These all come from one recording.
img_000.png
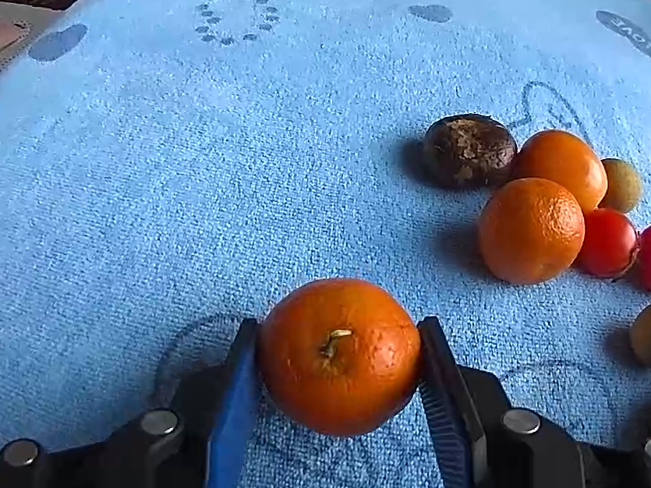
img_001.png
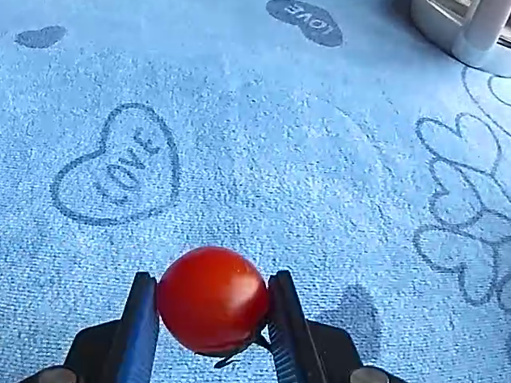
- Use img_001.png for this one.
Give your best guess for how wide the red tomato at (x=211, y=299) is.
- 2.6 cm.
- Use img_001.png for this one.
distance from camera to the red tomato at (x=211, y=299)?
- 10.9 cm.
